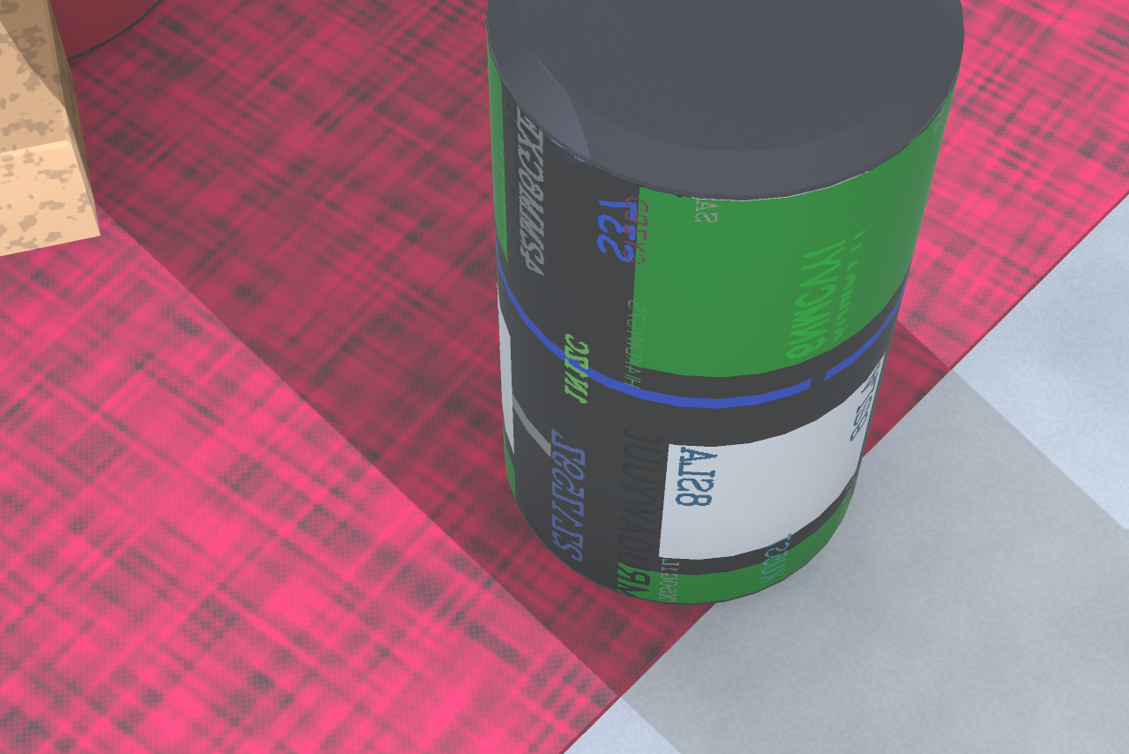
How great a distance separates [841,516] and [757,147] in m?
0.12

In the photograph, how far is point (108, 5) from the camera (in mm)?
411

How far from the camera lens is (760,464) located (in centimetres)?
30.5

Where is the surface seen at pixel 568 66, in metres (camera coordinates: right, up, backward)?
(0.001, 0.041, -0.255)

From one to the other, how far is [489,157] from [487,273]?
31 millimetres

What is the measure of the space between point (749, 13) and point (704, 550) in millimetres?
102

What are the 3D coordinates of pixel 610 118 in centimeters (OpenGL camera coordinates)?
(0.6, 3.4, -24.9)

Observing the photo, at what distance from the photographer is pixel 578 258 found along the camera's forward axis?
26.9cm

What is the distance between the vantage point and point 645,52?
256mm

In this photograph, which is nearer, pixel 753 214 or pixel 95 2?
pixel 753 214

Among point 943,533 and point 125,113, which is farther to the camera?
point 125,113

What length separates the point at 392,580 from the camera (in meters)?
0.35

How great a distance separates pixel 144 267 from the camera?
1.277 ft

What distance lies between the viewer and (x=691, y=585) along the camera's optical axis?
1.101 ft

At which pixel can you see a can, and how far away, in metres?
[704,269], 0.261 metres

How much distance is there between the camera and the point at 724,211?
250 millimetres

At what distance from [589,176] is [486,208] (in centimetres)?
14.6

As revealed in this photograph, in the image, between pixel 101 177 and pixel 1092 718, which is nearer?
pixel 1092 718
